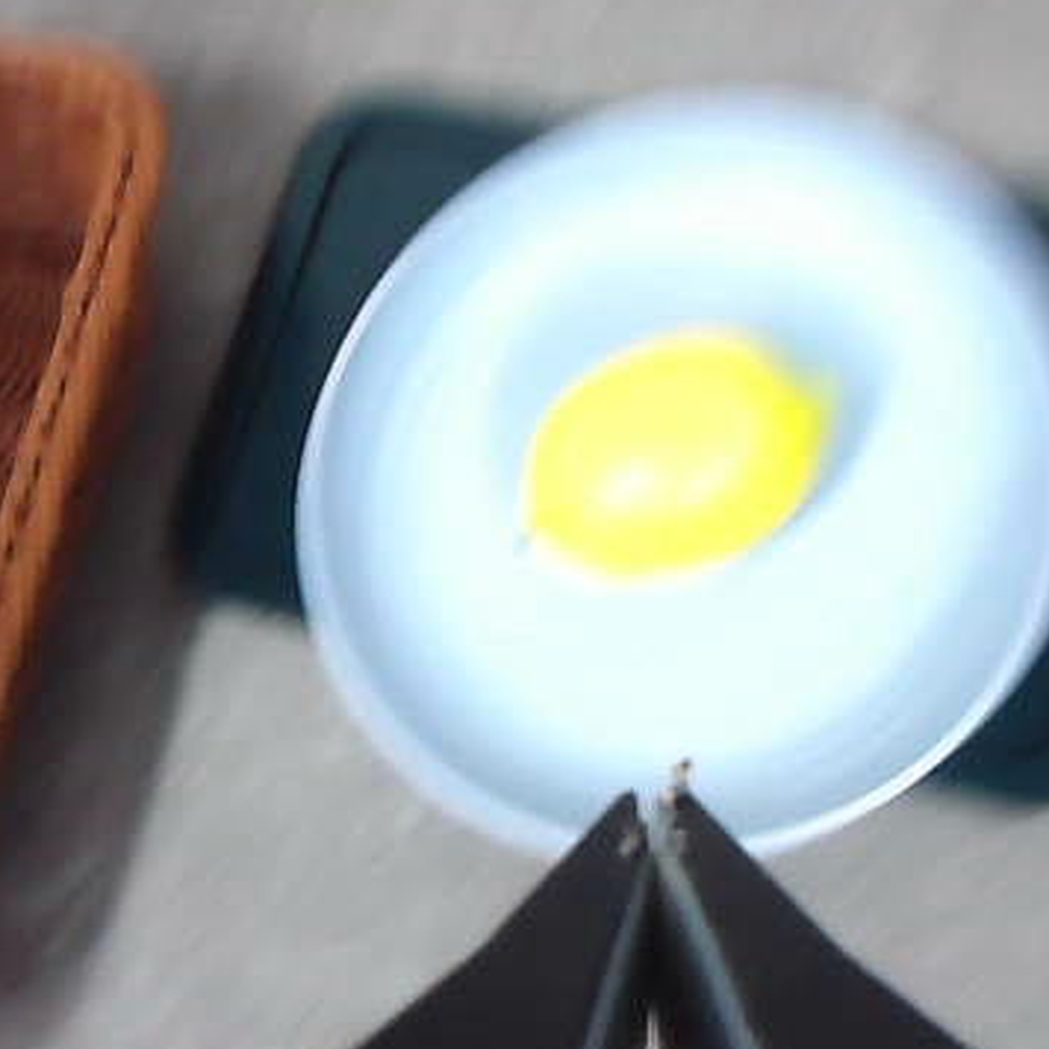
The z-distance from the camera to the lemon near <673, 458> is 30.3 cm.
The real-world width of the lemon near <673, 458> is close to 6.9 cm.
